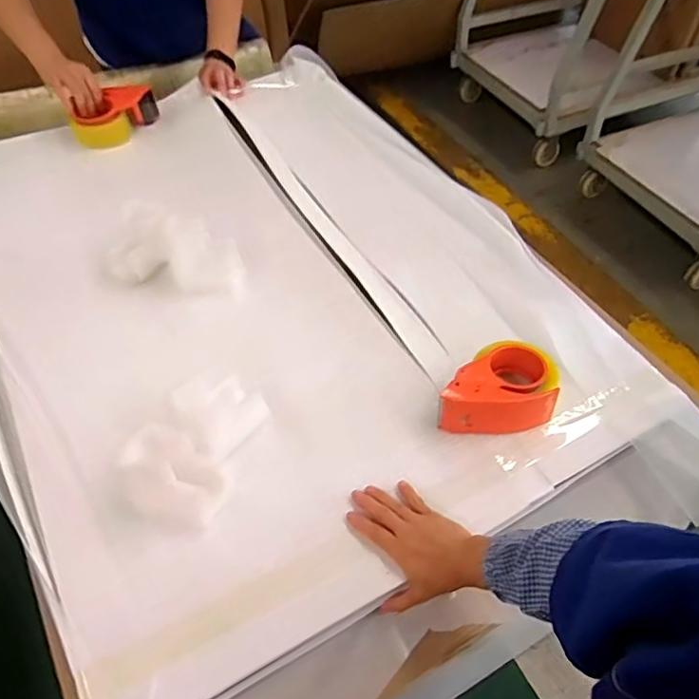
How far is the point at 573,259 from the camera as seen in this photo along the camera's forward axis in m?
2.235

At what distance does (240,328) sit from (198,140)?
0.530 metres

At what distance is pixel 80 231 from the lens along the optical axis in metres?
1.056

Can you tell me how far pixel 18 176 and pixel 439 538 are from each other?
103.9cm

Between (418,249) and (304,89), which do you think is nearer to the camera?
(418,249)

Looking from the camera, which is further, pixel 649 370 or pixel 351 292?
pixel 351 292

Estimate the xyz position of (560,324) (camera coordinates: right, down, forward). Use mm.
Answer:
(308, -37, 818)

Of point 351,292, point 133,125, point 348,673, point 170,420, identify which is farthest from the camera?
point 133,125

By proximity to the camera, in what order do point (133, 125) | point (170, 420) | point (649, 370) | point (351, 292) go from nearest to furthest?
1. point (170, 420)
2. point (649, 370)
3. point (351, 292)
4. point (133, 125)

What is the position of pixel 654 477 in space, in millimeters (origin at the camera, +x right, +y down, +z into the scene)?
(387, 161, 682)

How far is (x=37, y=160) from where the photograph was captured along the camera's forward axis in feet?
3.982

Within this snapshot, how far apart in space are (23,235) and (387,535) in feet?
2.695

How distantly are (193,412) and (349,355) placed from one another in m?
0.243

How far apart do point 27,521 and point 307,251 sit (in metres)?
0.552

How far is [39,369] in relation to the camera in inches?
33.56

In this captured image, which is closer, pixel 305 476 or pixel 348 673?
pixel 348 673

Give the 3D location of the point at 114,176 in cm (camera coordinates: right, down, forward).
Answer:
(-42.1, -31.0, 115.3)

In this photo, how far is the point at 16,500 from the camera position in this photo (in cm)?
72.0

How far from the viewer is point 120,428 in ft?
2.532

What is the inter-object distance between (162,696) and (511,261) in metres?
0.745

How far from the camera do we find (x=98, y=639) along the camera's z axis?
59.8 centimetres

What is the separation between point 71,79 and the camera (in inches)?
48.63

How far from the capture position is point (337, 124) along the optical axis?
4.164ft
